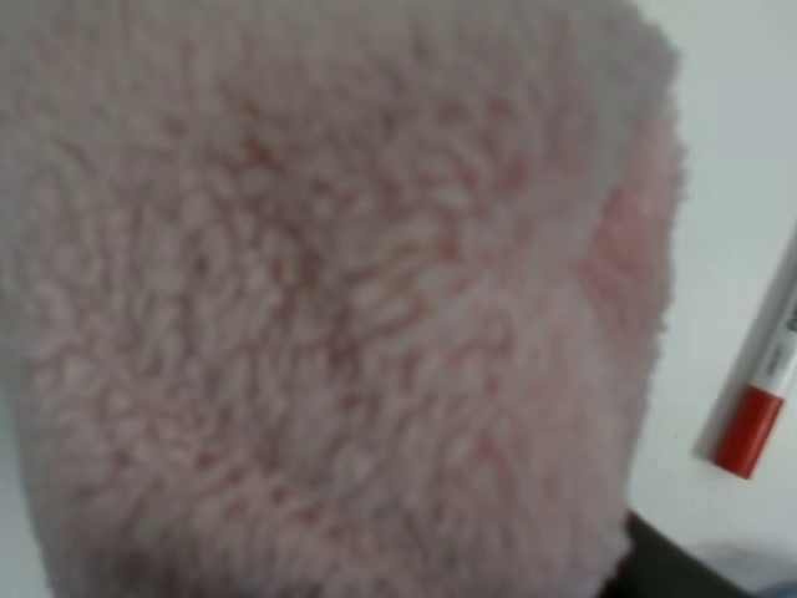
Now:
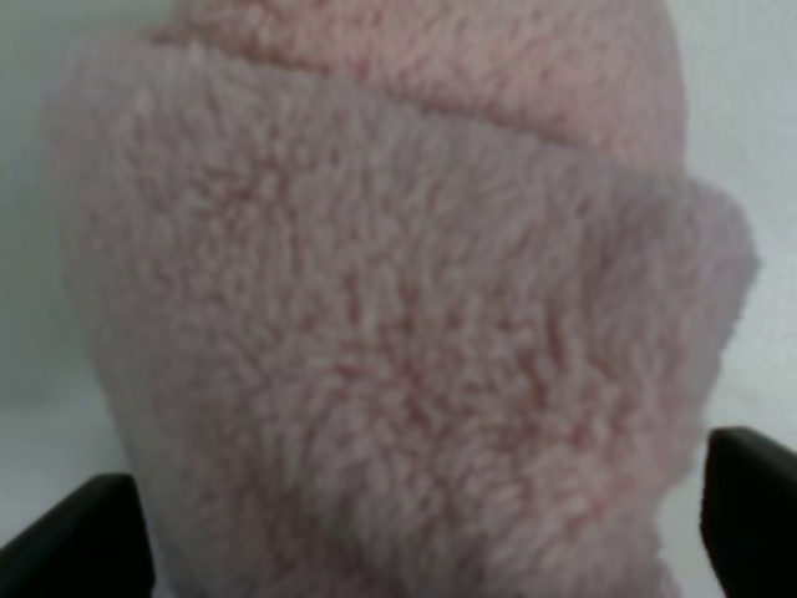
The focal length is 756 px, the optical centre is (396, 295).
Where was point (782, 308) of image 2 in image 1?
out of view
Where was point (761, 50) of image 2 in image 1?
out of view
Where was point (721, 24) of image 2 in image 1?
out of view
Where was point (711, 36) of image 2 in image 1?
out of view
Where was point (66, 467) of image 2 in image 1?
out of view
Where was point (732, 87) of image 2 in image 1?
out of view
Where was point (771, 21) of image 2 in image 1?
out of view
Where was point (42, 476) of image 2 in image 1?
out of view
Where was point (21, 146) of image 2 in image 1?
out of view
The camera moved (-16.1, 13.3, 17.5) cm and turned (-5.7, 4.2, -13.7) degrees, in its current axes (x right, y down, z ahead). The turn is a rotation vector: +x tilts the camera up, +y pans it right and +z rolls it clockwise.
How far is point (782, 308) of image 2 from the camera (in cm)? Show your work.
In image 1: out of view, so can't triangulate
Estimated depth ≈ 15.6 cm
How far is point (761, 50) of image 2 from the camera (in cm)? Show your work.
In image 1: out of view, so can't triangulate
Estimated depth ≈ 14.4 cm
